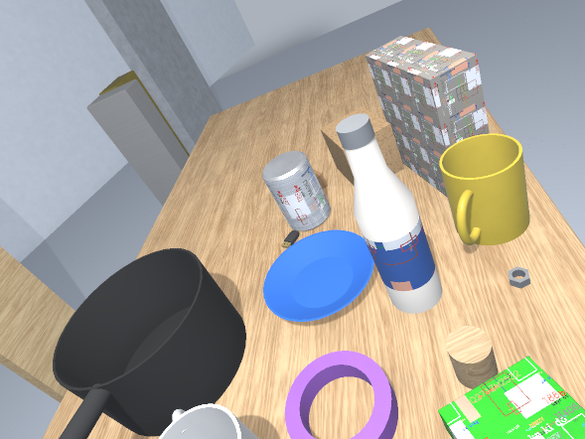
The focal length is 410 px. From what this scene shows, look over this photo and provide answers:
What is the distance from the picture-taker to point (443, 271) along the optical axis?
0.48 m

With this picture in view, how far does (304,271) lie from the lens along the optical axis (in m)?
0.58

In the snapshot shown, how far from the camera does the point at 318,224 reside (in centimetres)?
64.4

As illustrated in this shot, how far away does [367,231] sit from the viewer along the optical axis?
396 millimetres

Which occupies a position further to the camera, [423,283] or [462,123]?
[462,123]

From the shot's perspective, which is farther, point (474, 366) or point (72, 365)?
point (72, 365)

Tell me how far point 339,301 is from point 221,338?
14.7cm

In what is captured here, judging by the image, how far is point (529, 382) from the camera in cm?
32.3

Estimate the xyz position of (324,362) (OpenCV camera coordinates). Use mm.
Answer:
(34, 150, 431)

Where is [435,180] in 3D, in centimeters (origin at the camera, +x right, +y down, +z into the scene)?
(20.5, -5.6, 58.4)

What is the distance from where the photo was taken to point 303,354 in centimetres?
48.0

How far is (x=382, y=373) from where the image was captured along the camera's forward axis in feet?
1.29

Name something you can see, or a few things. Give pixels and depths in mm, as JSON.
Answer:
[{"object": "mug", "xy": [487, 195], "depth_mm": 438}, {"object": "can", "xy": [297, 191], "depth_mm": 603}, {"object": "plate", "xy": [318, 275], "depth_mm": 561}]

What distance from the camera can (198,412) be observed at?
368mm

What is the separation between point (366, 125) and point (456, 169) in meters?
0.22

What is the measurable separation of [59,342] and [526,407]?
1.632 ft

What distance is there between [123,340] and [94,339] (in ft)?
0.15

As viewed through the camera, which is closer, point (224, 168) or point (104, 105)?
point (224, 168)
